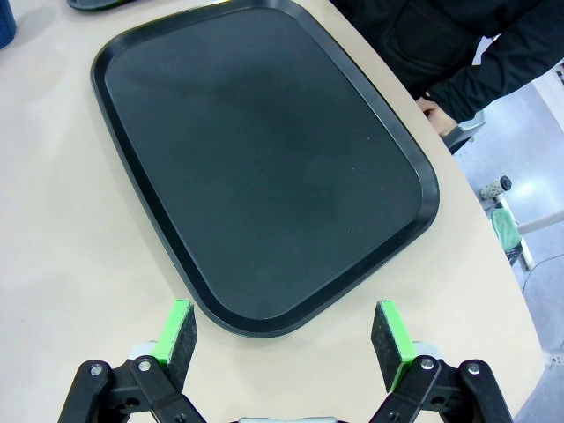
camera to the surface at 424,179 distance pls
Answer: Depth: 31.3cm.
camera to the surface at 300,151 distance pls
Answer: Depth: 29.1cm.
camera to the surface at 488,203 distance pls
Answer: Depth: 144.7cm.
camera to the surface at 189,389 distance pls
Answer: Depth: 21.6cm.
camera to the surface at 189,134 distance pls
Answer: Depth: 27.1cm.
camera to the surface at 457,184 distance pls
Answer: Depth: 33.6cm.
